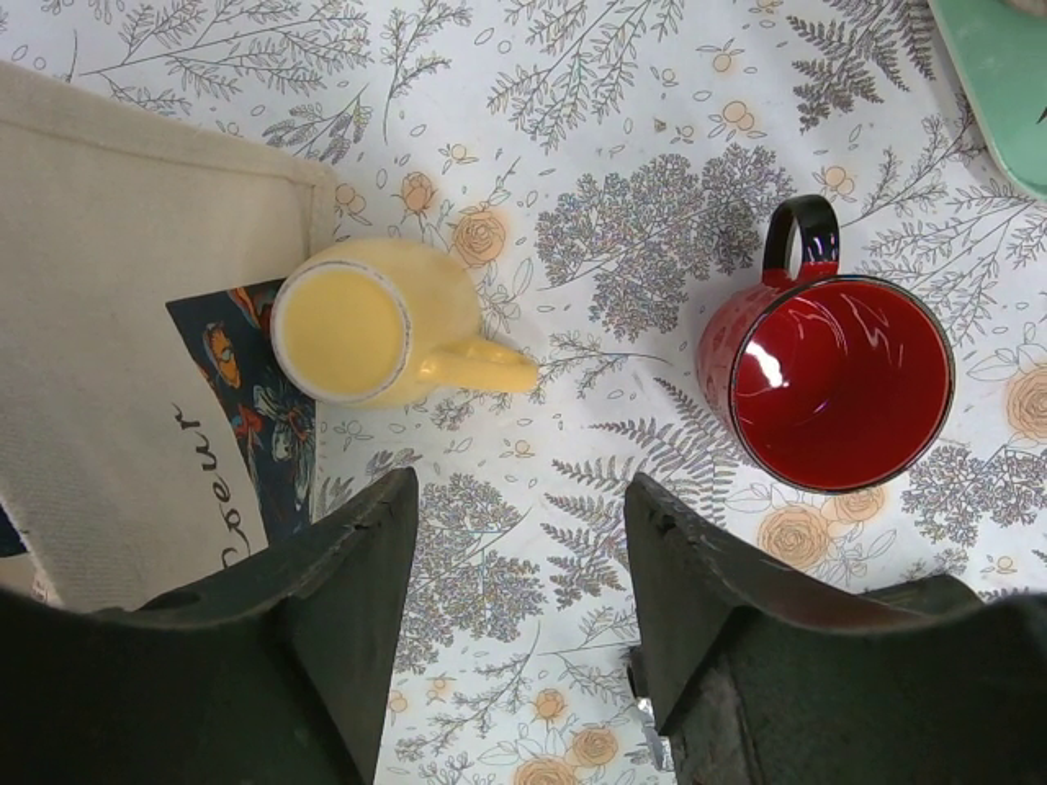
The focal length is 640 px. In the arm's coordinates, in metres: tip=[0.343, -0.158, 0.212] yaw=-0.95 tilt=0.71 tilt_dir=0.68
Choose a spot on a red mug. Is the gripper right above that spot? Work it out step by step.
Red mug: at (826, 372)
Spot straight below the gripper: (541, 376)
Gap right in the image ≈ 0.144 m
Gap up in the image ≈ 0.007 m
Image right, in the arm's axes = (cos(yaw), sin(yaw)) = (cos(-0.95), sin(-0.95)) = (0.582, -0.813)
Image up, in the arm's axes = (-sin(yaw), cos(yaw)) = (0.813, 0.582)
Move = gap right * image right + gap up * image up = 0.144 * (0.582, -0.813) + 0.007 * (0.813, 0.582) = (0.089, -0.113) m
New position = tip + move = (0.343, -0.158) + (0.089, -0.113) = (0.432, -0.271) m
Distance to move = sqrt(0.089^2 + (-0.113)^2) = 0.144 m
Lined up (within 0.02 m)? 0.144 >= 0.02, so no
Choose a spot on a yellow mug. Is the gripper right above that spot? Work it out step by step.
Yellow mug: at (377, 319)
Spot straight below the gripper: (541, 376)
Gap right in the image ≈ -0.059 m
Gap up in the image ≈ 0.034 m
Image right, in the arm's axes = (cos(yaw), sin(yaw)) = (cos(-0.95), sin(-0.95)) = (0.582, -0.813)
Image up, in the arm's axes = (-sin(yaw), cos(yaw)) = (0.813, 0.582)
Move = gap right * image right + gap up * image up = -0.059 * (0.582, -0.813) + 0.034 * (0.813, 0.582) = (-0.007, 0.068) m
New position = tip + move = (0.343, -0.158) + (-0.007, 0.068) = (0.336, -0.090) m
Distance to move = sqrt((-0.007)^2 + 0.068^2) = 0.068 m
Lined up (within 0.02 m)? 0.068 >= 0.02, so no
